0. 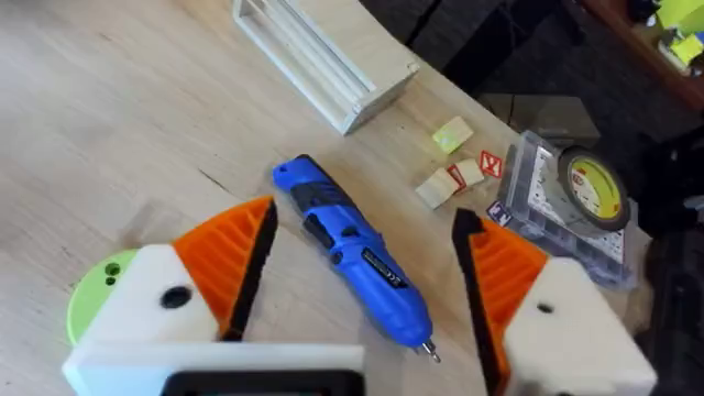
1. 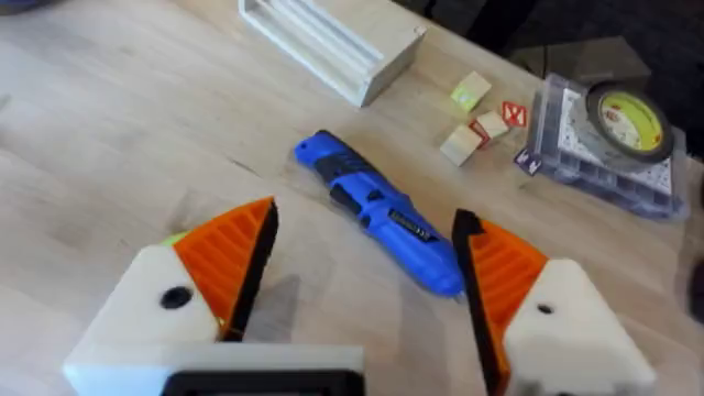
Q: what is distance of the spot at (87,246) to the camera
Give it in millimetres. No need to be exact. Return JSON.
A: {"value_mm": 333}
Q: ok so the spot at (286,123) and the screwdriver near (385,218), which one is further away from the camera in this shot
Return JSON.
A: {"value": "spot at (286,123)"}
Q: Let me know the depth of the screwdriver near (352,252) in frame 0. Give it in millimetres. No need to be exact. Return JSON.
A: {"value_mm": 350}
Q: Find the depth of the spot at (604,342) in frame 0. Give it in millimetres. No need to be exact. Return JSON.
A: {"value_mm": 111}
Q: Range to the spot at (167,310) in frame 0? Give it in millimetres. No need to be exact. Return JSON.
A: {"value_mm": 114}
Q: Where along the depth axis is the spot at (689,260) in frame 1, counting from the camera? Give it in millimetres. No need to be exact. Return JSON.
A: {"value_mm": 468}
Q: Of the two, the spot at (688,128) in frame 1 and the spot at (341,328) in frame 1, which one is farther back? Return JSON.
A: {"value": "spot at (688,128) in frame 1"}
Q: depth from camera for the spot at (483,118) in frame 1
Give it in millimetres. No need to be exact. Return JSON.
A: {"value_mm": 448}
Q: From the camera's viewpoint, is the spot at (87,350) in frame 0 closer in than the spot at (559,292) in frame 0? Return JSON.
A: {"value": true}
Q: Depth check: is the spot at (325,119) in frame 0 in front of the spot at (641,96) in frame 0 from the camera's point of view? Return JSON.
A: {"value": true}
